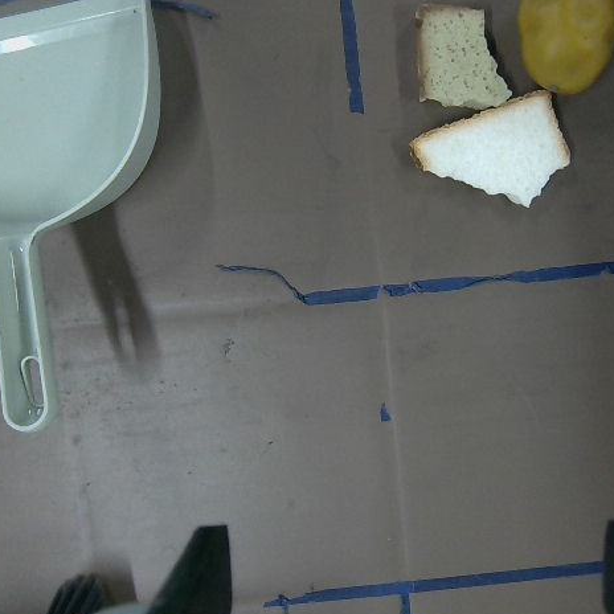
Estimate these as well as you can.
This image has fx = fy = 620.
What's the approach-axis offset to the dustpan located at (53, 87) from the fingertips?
31.3 centimetres.

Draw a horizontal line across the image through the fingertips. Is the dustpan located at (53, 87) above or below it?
Above.

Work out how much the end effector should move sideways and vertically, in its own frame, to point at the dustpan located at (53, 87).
Left by 24.5 centimetres; up by 19.2 centimetres.

